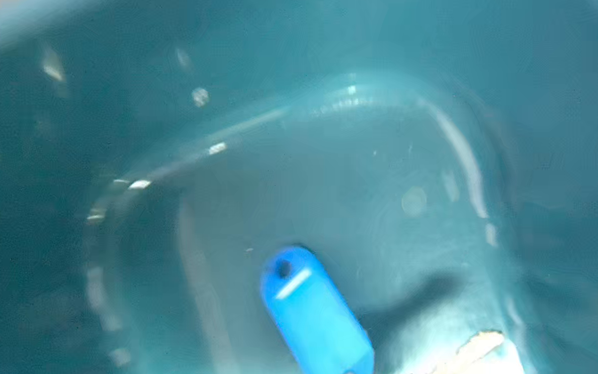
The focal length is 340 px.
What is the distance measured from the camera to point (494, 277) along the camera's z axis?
101 millimetres

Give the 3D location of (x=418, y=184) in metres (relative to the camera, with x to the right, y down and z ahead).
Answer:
(0.038, 0.000, 0.104)

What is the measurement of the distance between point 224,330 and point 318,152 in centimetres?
6.7

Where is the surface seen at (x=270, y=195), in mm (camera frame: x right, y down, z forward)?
(-9, 3, 114)

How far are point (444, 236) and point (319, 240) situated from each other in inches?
1.61

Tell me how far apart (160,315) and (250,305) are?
0.033 meters

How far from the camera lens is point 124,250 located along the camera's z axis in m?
0.124

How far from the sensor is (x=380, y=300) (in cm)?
10.9

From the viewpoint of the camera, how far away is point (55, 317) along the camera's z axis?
11.3cm

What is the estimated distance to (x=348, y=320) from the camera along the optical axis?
0.311ft

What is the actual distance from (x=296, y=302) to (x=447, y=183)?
5.7cm

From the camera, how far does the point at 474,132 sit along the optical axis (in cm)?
9.6

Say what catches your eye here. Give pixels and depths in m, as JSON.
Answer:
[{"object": "blue-tagged key", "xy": [315, 320], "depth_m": 0.094}]

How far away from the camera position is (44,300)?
0.110m

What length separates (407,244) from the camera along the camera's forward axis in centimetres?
10.6
